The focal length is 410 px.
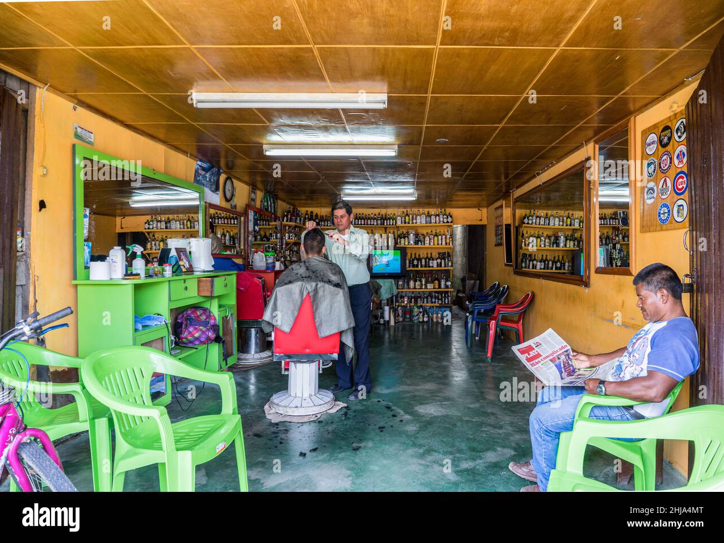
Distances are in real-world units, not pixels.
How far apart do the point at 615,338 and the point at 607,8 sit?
8.44ft

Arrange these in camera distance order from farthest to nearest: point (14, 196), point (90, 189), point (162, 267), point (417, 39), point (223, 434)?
point (162, 267)
point (90, 189)
point (14, 196)
point (417, 39)
point (223, 434)

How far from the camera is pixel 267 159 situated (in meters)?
4.78

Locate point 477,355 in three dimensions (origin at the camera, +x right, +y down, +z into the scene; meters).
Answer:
(1.51, 1.10, 5.36)

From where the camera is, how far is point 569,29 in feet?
6.69

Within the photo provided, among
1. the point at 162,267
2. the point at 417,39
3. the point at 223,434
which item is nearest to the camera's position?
the point at 223,434

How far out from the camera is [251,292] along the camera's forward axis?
5.05 m

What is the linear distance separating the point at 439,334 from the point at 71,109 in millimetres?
5694

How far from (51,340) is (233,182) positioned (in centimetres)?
338

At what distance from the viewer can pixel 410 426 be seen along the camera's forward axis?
2.98 meters

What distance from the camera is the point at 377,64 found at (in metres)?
2.44

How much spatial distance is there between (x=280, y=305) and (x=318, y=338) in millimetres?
374

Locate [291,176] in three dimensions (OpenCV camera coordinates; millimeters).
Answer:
(-971, -1309, 5682)

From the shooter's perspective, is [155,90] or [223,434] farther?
[155,90]

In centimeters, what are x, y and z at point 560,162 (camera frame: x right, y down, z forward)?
(229, -125, 476)

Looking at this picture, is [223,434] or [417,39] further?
[417,39]

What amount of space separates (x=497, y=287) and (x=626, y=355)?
18.0 feet

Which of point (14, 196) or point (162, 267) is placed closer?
point (14, 196)

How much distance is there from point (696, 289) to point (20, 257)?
4024 millimetres

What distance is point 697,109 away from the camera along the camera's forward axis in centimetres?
227

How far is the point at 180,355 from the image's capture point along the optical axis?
11.8 ft

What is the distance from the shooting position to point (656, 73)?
8.13 ft

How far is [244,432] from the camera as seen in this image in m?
2.84
